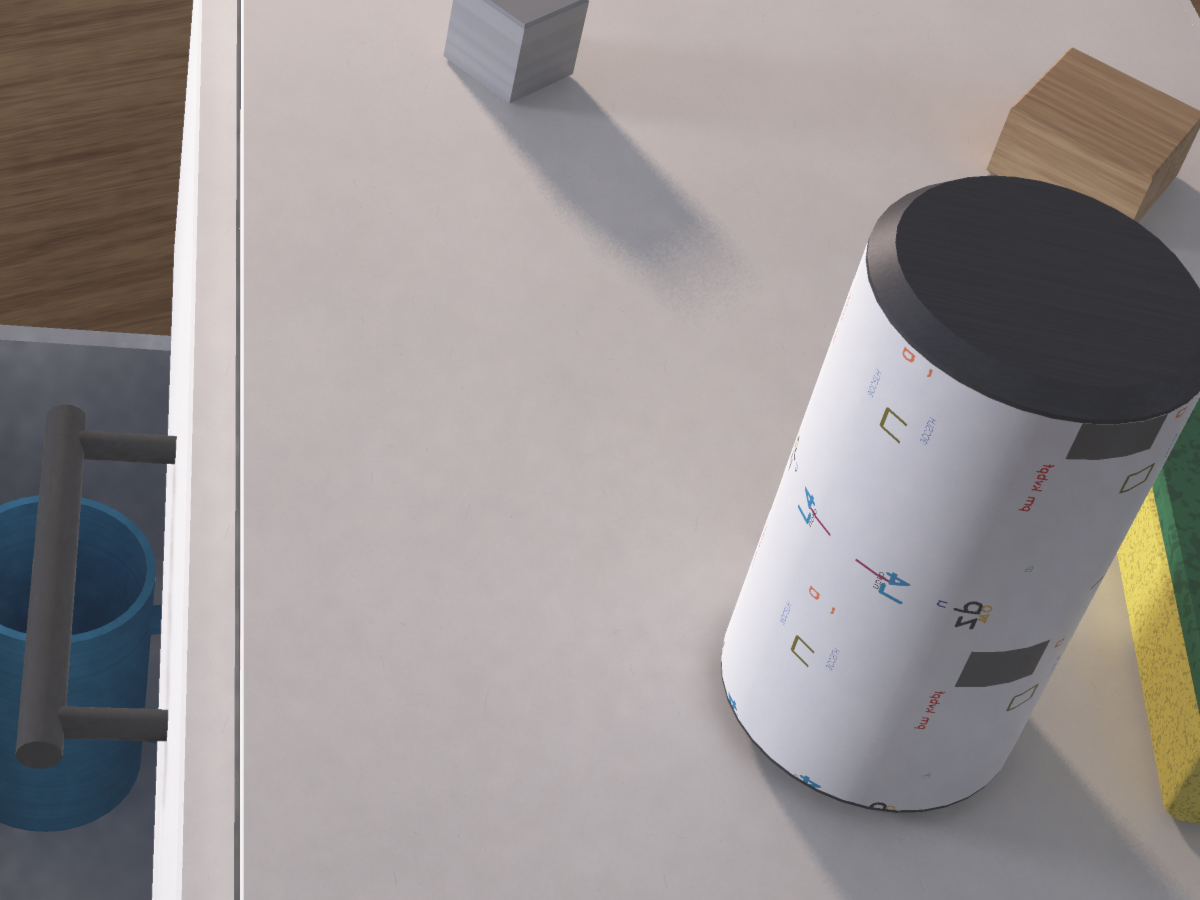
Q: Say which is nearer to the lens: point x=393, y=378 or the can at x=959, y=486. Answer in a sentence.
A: The can at x=959, y=486 sits closer.
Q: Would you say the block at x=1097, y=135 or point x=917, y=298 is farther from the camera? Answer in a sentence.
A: The block at x=1097, y=135 is deeper.
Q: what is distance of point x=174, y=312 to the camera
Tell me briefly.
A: Roughly 70.9 centimetres from the viewpoint.
